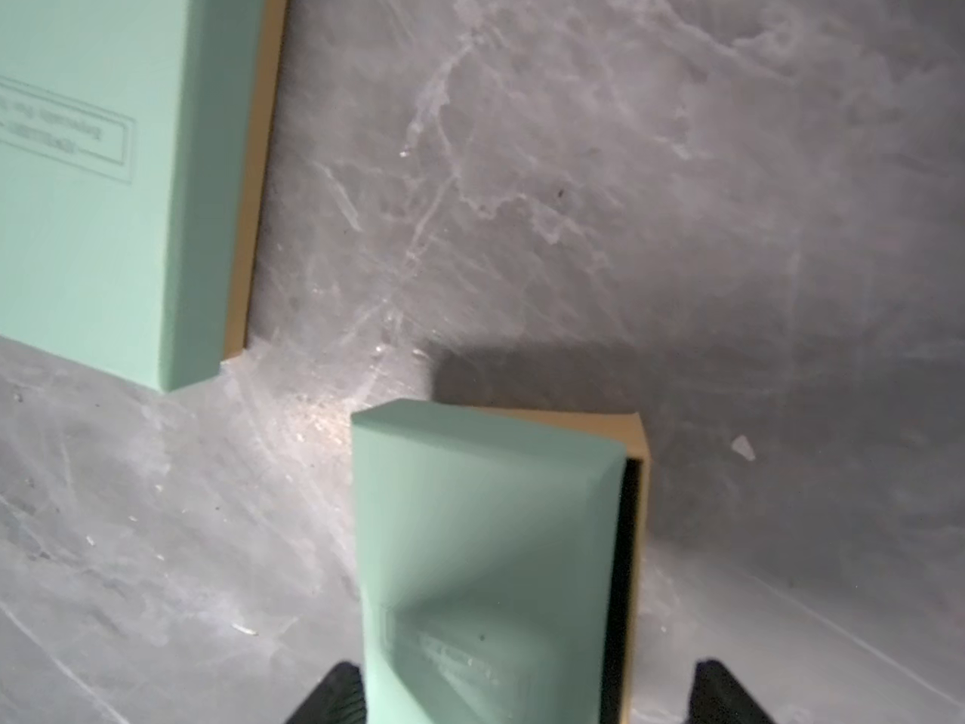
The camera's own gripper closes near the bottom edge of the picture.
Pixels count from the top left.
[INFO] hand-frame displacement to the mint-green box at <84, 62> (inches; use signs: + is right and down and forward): -2.8, -3.8, +1.4
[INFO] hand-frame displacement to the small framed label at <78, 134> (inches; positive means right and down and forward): -2.9, -3.4, +1.3
